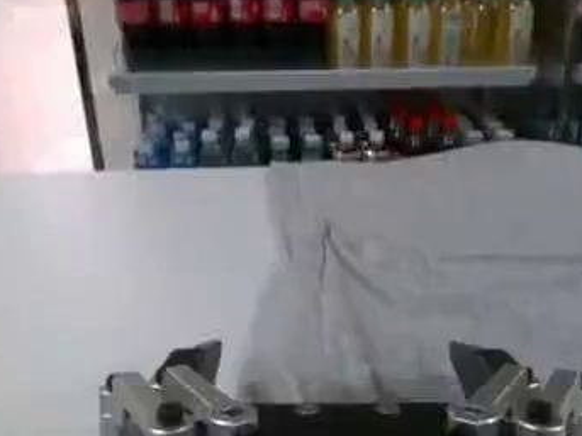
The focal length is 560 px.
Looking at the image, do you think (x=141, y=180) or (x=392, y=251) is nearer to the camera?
(x=392, y=251)

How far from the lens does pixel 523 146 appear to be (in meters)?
0.49

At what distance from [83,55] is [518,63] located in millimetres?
876

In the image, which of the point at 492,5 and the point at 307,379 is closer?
the point at 307,379

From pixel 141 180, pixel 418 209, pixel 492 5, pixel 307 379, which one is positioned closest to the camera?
pixel 307 379

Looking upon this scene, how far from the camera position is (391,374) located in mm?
234

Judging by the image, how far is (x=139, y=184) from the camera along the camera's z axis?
43.4 centimetres

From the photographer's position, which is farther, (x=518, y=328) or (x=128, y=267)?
(x=128, y=267)

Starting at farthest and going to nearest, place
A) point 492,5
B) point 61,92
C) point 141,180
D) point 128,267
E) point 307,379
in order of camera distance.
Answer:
point 61,92
point 492,5
point 141,180
point 128,267
point 307,379

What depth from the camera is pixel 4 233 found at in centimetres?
35.9

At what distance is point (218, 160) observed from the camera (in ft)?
3.98

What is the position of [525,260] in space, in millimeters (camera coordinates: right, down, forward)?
(135, 24, 319)

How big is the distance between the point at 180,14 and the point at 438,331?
39.86 inches

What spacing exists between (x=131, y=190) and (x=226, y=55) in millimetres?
809

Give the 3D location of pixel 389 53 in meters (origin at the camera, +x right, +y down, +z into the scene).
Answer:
(0.205, -0.343, 1.160)

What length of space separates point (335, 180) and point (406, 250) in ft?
0.37

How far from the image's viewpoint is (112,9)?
3.664ft

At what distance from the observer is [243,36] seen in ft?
3.77

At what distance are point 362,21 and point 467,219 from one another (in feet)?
2.88

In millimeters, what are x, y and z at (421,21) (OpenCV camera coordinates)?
(268, -403, 1138)

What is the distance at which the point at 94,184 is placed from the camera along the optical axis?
435mm

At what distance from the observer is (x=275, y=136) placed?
1247 mm

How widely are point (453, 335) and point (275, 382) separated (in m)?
0.09
